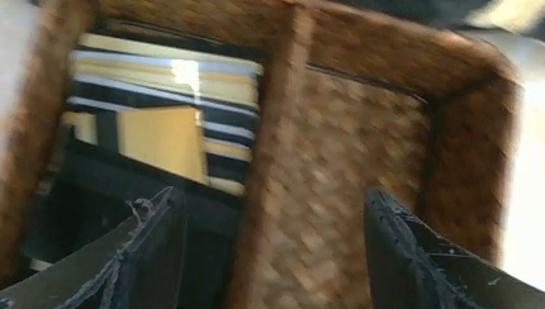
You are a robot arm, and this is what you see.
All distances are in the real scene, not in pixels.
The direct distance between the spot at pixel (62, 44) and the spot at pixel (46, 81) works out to 2 cm.
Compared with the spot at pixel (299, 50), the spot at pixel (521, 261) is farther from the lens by 9 cm.
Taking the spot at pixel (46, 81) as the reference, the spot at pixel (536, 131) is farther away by 11 cm.
